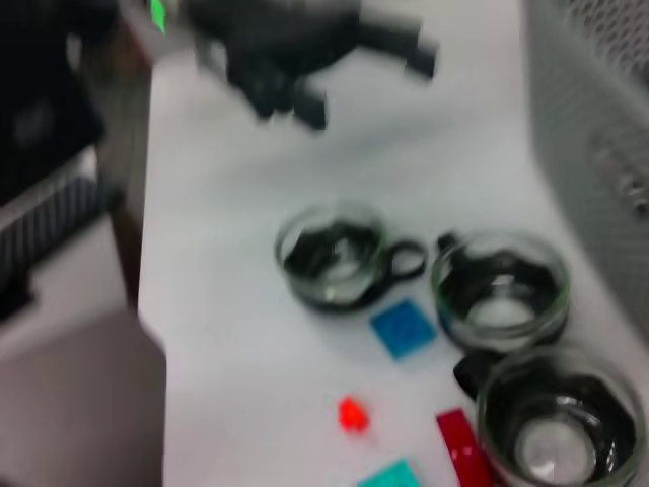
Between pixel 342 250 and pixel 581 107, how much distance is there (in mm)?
198

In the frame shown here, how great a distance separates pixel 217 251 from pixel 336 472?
228 millimetres

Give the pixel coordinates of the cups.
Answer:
[333,256]

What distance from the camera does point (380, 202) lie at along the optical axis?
513mm

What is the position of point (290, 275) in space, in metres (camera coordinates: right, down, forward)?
(-0.028, 0.021, 0.430)

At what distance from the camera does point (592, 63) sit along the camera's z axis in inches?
12.22

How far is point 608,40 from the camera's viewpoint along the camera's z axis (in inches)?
18.19

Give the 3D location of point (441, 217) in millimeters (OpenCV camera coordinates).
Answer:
(87, -22, 483)

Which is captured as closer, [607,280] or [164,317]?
[607,280]

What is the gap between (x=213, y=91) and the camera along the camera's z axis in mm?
723

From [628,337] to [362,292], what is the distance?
0.166m

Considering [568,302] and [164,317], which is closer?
[568,302]

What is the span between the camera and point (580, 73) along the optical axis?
1.052 ft

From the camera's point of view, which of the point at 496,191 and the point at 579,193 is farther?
the point at 496,191

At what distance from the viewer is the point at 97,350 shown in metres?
0.790

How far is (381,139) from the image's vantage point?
22.67 inches

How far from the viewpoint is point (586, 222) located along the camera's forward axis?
372mm

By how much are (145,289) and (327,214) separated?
16.2cm
